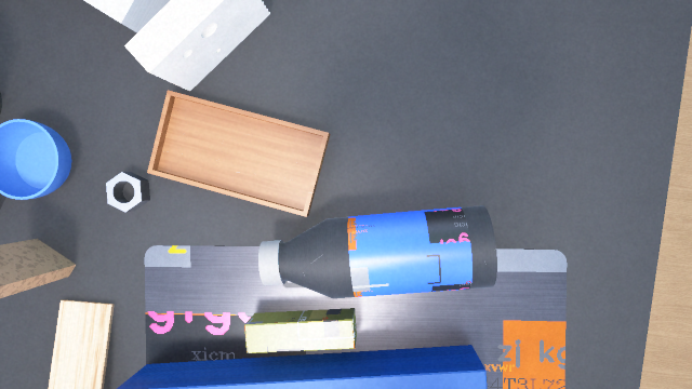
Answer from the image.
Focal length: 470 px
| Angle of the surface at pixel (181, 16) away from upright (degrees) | 90° |
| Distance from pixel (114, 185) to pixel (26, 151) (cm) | 8.1cm |
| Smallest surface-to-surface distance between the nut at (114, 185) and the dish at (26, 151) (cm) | 3.1cm |
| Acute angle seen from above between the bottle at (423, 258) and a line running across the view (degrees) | 5° |
